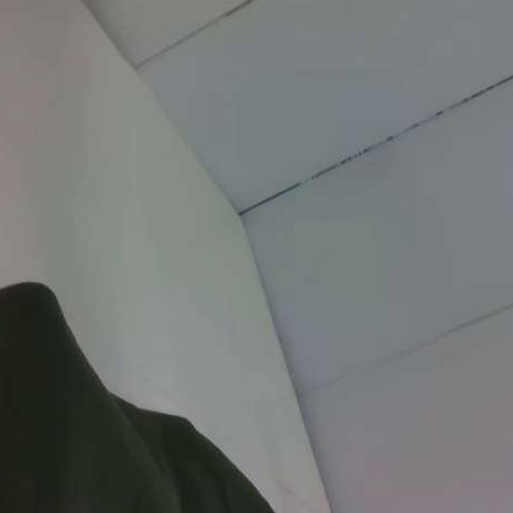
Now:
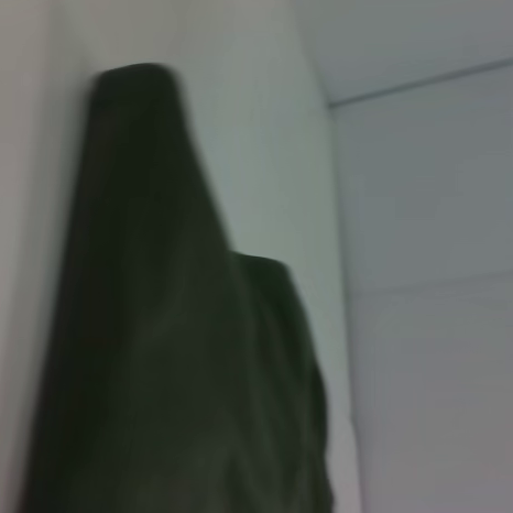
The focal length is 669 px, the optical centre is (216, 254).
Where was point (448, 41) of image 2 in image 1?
[329, 133]
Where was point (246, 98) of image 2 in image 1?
[144, 245]
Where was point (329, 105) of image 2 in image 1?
[239, 212]
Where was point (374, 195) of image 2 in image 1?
[301, 288]
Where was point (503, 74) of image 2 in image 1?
[387, 150]
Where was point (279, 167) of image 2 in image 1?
[195, 297]
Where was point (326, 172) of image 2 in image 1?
[250, 277]
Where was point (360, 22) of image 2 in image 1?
[245, 135]
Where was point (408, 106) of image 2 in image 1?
[310, 197]
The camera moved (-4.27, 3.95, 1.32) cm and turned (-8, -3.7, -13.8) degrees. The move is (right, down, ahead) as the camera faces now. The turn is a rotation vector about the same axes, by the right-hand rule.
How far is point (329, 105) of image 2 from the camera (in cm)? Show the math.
Same point in image 1: (239, 212)
Lens distortion: small
With the camera's turn undone = (239, 212) rotated by (8, 3.7, 13.8) degrees = (304, 129)
Parallax in x = 304 - 329 = -25 px
Pixels from centre = 304 - 216 = 88 px
Depth = (focal length * move right - pixels from centre * move ahead) / parallax = (669 * (-4.27) - 88 * 1.32) / (-25) = (-2856.63 - 116.16) / (-25) = -2972.79 / (-25) = 118.9 cm
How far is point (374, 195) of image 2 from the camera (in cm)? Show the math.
Same point in image 1: (301, 288)
Lens distortion: small
With the camera's turn undone = (301, 288) rotated by (8, 3.7, 13.8) degrees = (346, 220)
Parallax in x = 346 - 374 = -28 px
Pixels from centre = 346 - 216 = 130 px
Depth = (focal length * move right - pixels from centre * move ahead) / parallax = (669 * (-4.27) - 130 * 1.32) / (-28) = (-2856.63 - 171.6) / (-28) = -3028.23 / (-28) = 108.2 cm
